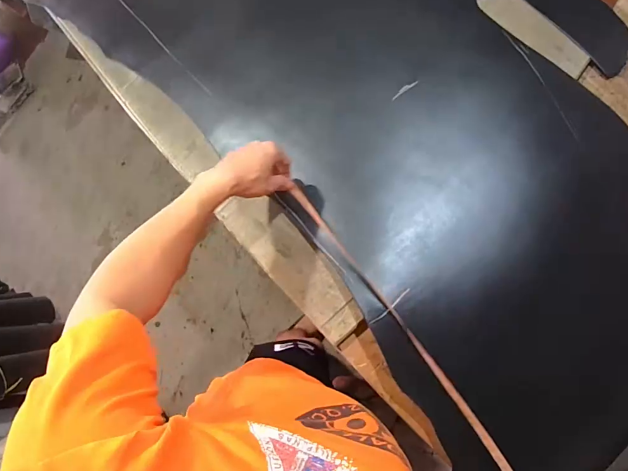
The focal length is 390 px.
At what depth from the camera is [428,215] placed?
601mm

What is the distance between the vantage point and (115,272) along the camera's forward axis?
35.4 centimetres

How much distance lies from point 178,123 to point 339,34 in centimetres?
35.9

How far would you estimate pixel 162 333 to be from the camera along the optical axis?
1.504m

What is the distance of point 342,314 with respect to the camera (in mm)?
603

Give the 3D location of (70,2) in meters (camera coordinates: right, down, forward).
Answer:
(-0.723, -0.710, 0.854)

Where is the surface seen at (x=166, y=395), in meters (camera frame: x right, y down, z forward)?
(-0.622, 0.696, 1.494)

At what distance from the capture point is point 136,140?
1644 millimetres

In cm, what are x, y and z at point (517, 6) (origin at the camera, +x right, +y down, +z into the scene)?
(45.5, -48.6, 65.4)

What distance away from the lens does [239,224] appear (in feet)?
2.149

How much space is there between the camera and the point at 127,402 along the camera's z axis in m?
0.214

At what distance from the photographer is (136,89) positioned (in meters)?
0.740

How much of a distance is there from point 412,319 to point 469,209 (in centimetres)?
20.4

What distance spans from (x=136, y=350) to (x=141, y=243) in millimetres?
133

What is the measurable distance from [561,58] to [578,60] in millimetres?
49

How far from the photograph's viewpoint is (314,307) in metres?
0.620
